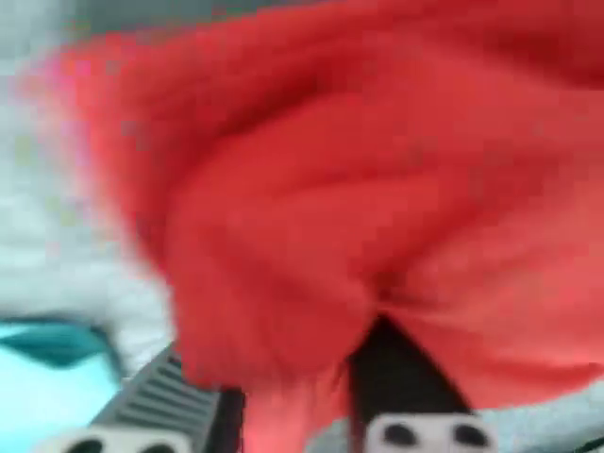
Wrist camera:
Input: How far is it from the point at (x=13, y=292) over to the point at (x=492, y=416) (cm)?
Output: 19 cm
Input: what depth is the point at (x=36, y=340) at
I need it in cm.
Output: 11 cm
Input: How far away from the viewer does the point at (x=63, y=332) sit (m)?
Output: 0.11 m
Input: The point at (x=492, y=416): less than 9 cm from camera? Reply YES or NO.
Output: NO
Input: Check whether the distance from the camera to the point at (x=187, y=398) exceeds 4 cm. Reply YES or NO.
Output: YES
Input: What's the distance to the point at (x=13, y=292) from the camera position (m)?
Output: 0.10 m
